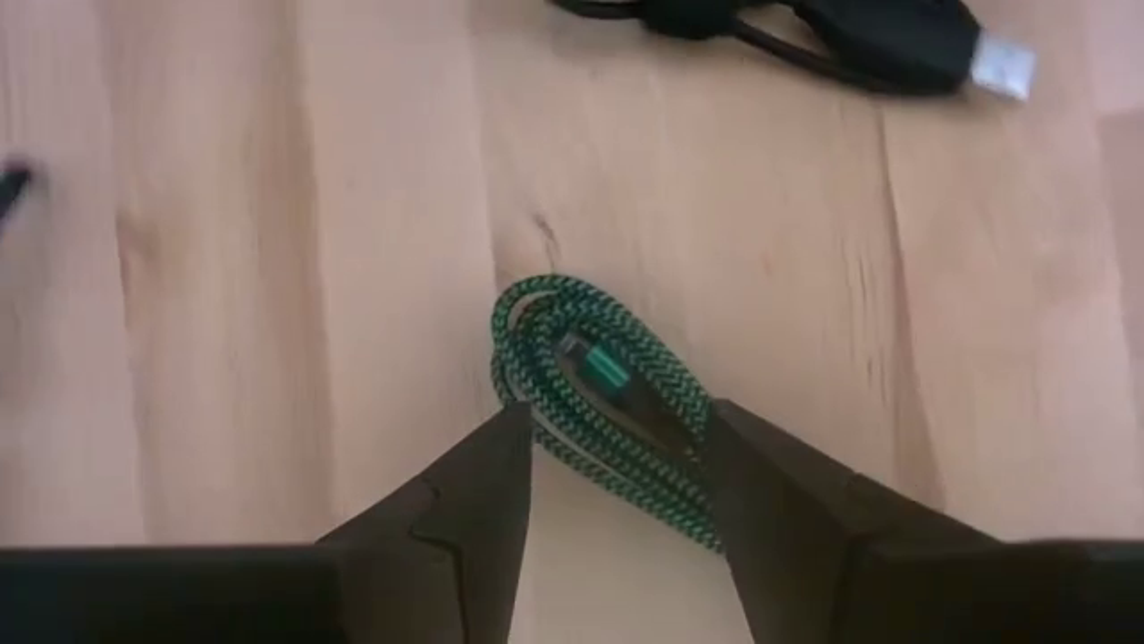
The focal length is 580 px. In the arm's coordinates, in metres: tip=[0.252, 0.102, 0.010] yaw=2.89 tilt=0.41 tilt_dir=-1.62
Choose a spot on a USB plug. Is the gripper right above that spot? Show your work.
USB plug: at (858, 45)
Spot straight below the gripper: (622, 415)
Offset right in the picture ≈ 0.051 m
Offset up in the picture ≈ 0.079 m
Picture right, in the arm's axes = (cos(yaw), sin(yaw)) = (cos(2.89), sin(2.89)) = (-0.969, 0.249)
Picture up, in the arm's axes = (-sin(yaw), cos(yaw)) = (-0.249, -0.969)
Move = offset right · picture right + offset up · picture up = 0.051 · (-0.969, 0.249) + 0.079 · (-0.249, -0.969) = (-0.069, -0.064) m
Target = tip + move = (0.252, 0.102) + (-0.069, -0.064) = (0.183, 0.038) m
Distance to move = √((-0.069)² + (-0.064)²) = 0.094 m
Lined up (within 0.02 m)? 0.094 ≥ 0.02, so no
